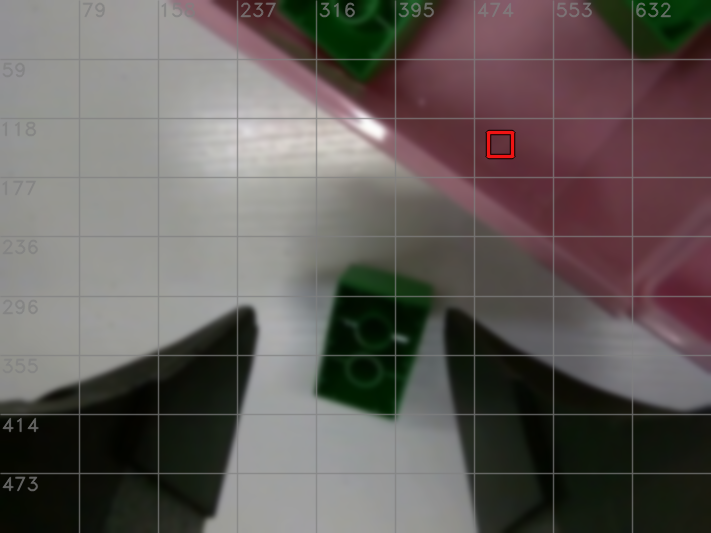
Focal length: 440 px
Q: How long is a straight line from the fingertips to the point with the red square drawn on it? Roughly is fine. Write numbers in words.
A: eight centimetres
